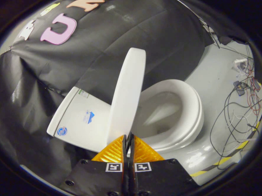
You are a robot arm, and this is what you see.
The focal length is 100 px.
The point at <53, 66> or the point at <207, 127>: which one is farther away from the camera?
The point at <53, 66>

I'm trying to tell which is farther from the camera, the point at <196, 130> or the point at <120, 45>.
The point at <120, 45>

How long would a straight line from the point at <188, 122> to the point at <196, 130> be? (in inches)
1.7 in

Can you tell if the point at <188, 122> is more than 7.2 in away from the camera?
Yes

